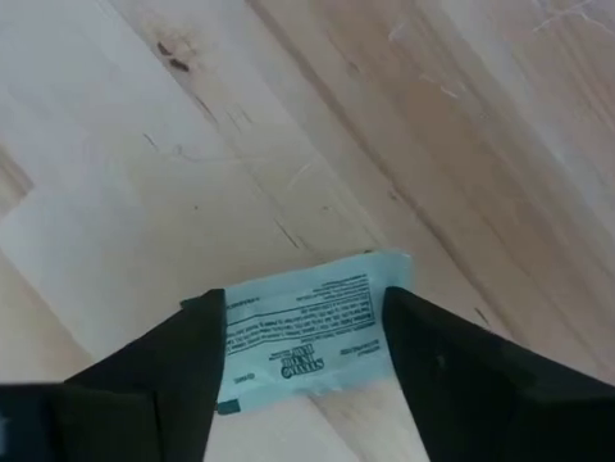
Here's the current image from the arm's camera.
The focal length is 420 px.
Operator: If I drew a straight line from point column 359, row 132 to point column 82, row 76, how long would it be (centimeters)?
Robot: Roughly 7.5 centimeters.
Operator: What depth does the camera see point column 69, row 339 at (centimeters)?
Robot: Depth: 11.4 centimeters.
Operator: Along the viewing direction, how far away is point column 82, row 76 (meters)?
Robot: It's roughly 0.105 meters from the lens.
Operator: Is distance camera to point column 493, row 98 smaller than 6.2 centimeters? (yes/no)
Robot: No.
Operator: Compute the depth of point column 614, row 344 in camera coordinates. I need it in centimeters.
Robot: It's 11.4 centimeters away.
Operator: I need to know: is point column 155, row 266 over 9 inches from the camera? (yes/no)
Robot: No.
